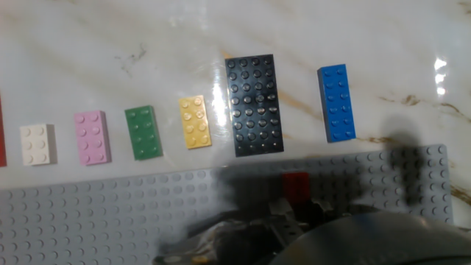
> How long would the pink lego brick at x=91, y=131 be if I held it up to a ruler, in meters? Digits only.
0.032
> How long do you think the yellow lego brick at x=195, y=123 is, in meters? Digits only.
0.032
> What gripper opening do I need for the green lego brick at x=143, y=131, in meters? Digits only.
0.017
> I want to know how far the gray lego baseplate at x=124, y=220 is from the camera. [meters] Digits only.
0.212
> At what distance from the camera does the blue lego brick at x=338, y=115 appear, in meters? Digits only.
0.214
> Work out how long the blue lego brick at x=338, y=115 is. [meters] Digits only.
0.049
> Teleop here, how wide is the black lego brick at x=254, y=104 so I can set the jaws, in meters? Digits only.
0.031
